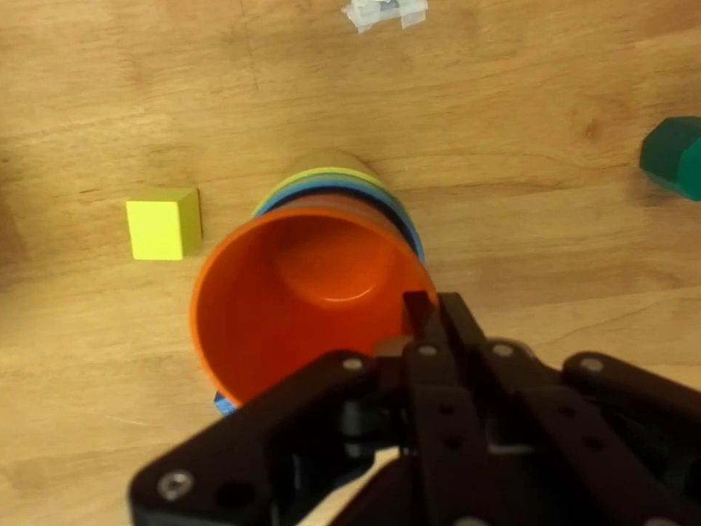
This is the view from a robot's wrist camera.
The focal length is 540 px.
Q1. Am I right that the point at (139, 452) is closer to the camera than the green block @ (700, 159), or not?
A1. no

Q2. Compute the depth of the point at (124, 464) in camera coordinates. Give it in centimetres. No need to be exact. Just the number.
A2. 39

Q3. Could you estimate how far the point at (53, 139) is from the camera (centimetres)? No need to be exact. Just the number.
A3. 30

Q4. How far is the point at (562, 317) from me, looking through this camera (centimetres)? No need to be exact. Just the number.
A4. 35

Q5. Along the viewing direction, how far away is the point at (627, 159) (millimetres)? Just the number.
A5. 313

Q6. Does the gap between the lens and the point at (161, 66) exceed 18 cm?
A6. yes

